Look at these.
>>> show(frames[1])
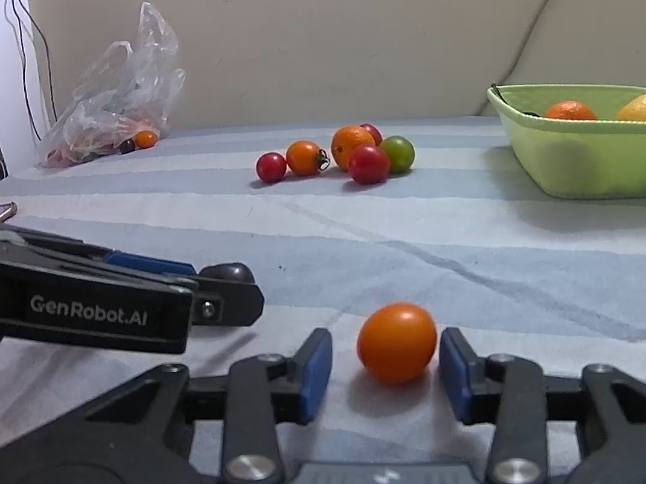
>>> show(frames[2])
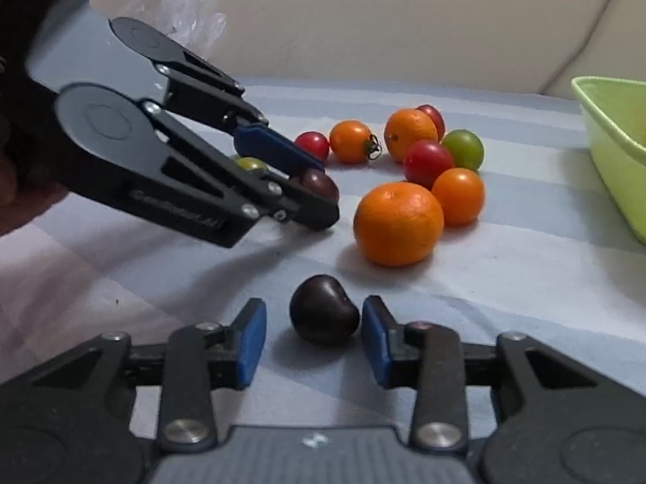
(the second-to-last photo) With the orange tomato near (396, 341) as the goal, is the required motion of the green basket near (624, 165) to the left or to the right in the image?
Left
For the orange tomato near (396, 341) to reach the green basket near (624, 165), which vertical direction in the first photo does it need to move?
Up
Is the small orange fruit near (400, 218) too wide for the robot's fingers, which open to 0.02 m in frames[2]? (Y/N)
Y
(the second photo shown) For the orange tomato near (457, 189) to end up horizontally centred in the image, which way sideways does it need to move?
Left
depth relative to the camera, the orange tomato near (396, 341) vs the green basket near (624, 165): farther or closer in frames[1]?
Closer
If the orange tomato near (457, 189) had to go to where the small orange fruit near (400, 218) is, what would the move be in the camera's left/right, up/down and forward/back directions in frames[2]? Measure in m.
0.034 m left; 0.013 m down; 0.026 m back
